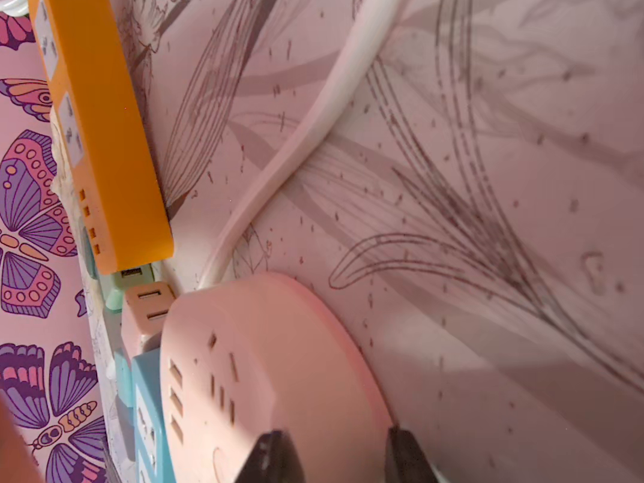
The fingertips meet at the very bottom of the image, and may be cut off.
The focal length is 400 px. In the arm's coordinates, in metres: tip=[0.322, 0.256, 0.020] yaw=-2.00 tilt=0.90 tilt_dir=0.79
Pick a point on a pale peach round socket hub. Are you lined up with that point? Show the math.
Pale peach round socket hub: at (263, 363)
Spot straight below the gripper: (337, 457)
Offset right in the picture ≈ -0.018 m
Offset up in the picture ≈ 0.017 m
Picture right, in the arm's axes = (cos(yaw), sin(yaw)) = (cos(-2.00), sin(-2.00)) = (-0.416, -0.909)
Picture up, in the arm's axes = (-sin(yaw), cos(yaw)) = (0.909, -0.416)
Move = offset right × picture right + offset up × picture up = -0.018 × (-0.416, -0.909) + 0.017 × (0.909, -0.416) = (0.023, 0.009) m
Goal = tip + move = (0.322, 0.256) + (0.023, 0.009) = (0.345, 0.265) m
Distance to move = √(0.023² + 0.009²) = 0.025 m
Lined up (within 0.02 m)? 0.025 ≥ 0.02, so no
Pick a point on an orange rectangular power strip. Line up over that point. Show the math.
Orange rectangular power strip: at (75, 29)
Spot straight below the gripper: (337, 457)
Offset right in the picture ≈ -0.202 m
Offset up in the picture ≈ 0.122 m
Picture right, in the arm's axes = (cos(yaw), sin(yaw)) = (cos(-2.00), sin(-2.00)) = (-0.416, -0.909)
Picture up, in the arm's axes = (-sin(yaw), cos(yaw)) = (0.909, -0.416)
Move = offset right × picture right + offset up × picture up = -0.202 × (-0.416, -0.909) + 0.122 × (0.909, -0.416) = (0.195, 0.133) m
Goal = tip + move = (0.322, 0.256) + (0.195, 0.133) = (0.517, 0.389) m
Distance to move = √(0.195² + 0.133²) = 0.236 m
Lined up before the move (within 0.02 m)? 0.236 ≥ 0.02, so no
